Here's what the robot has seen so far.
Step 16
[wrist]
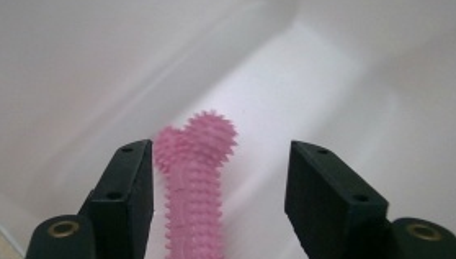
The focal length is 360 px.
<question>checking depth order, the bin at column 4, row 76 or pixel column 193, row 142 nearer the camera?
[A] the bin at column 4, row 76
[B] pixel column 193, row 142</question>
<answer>[A] the bin at column 4, row 76</answer>
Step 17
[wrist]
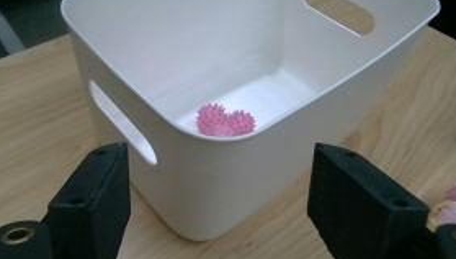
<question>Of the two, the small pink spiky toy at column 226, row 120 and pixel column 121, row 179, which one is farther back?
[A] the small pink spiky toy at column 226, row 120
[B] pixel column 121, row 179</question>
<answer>[A] the small pink spiky toy at column 226, row 120</answer>
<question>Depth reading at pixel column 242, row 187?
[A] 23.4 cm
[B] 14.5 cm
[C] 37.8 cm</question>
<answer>[A] 23.4 cm</answer>
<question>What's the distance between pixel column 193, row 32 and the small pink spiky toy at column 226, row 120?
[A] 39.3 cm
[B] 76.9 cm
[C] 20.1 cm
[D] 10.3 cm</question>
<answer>[D] 10.3 cm</answer>
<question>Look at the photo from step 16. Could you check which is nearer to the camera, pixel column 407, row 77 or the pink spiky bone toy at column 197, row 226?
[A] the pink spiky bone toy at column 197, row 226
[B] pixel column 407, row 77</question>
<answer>[A] the pink spiky bone toy at column 197, row 226</answer>
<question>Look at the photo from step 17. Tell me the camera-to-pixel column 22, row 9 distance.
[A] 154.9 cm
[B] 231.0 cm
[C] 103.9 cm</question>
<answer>[A] 154.9 cm</answer>
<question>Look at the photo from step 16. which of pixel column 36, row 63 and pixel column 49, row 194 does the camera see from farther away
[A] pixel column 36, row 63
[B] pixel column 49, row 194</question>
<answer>[B] pixel column 49, row 194</answer>
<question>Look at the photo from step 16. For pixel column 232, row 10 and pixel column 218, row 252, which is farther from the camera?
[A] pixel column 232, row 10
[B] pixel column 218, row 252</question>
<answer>[A] pixel column 232, row 10</answer>
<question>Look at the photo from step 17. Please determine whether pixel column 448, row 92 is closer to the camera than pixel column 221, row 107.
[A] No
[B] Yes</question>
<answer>[A] No</answer>
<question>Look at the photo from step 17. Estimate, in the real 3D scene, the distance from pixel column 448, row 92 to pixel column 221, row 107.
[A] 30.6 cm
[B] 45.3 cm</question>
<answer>[A] 30.6 cm</answer>
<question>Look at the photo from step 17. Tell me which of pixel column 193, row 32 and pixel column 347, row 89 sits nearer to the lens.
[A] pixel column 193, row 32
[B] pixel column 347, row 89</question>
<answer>[B] pixel column 347, row 89</answer>
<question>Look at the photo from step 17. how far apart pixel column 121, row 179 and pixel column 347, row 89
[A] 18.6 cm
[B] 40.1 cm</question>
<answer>[A] 18.6 cm</answer>
